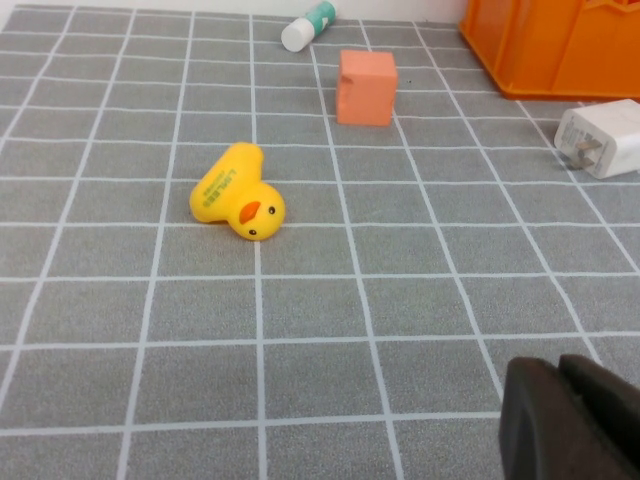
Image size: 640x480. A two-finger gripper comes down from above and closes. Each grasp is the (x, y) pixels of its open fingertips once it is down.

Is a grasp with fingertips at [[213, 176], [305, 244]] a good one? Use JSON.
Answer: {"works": true}

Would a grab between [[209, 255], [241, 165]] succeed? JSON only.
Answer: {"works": true}

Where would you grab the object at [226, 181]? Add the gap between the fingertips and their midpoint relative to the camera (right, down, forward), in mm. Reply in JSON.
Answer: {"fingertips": [[169, 213], [305, 214]], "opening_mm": 69, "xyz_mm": [-41, -18, 311]}

